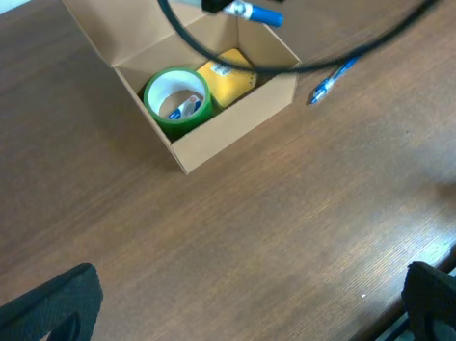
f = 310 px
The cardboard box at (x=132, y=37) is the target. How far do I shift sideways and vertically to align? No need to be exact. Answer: Left: 15 centimetres; up: 5 centimetres.
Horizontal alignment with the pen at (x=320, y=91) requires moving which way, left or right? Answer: Right.
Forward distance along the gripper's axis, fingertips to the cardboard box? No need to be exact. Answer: 35 centimetres.
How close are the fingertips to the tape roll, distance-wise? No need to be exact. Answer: 41 centimetres.
